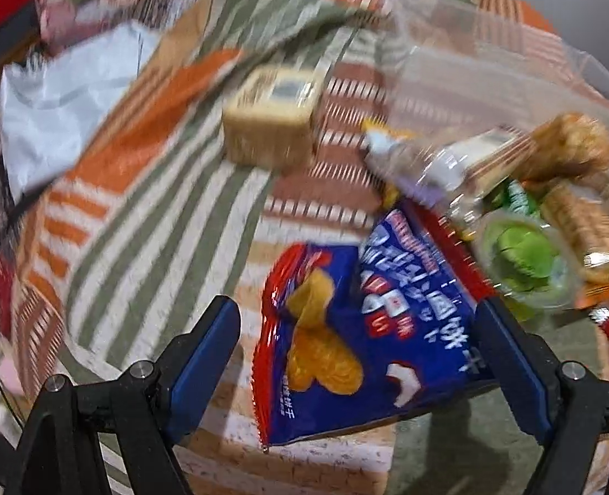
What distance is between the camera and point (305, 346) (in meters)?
0.114

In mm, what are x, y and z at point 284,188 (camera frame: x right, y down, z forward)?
(-12, -35, 198)

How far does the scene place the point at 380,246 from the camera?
4.85 inches

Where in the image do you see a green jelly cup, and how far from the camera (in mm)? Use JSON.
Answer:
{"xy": [522, 252], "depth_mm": 125}

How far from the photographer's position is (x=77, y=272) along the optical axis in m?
0.177

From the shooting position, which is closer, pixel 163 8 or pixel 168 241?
pixel 168 241

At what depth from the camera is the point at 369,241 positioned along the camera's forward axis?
0.126 m

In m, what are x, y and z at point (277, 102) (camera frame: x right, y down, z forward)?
(-0.018, -0.087, 0.193)

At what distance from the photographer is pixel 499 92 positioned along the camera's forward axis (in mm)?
189

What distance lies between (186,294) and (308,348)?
0.282 feet

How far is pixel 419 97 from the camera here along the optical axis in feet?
0.687

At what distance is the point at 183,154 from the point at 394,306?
0.201 meters

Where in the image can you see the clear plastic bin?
[475, 72]

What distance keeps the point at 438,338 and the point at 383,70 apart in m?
0.258

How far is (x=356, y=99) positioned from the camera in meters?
0.257

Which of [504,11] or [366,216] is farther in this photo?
[504,11]

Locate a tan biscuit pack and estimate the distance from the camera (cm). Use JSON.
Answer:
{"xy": [272, 122], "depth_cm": 18.6}

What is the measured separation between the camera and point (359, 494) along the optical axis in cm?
10.8

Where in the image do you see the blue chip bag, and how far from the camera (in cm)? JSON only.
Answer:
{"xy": [358, 327], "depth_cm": 10.5}

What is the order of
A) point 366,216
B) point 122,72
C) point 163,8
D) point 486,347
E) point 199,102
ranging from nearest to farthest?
point 486,347, point 366,216, point 199,102, point 122,72, point 163,8

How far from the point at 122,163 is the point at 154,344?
0.152 metres
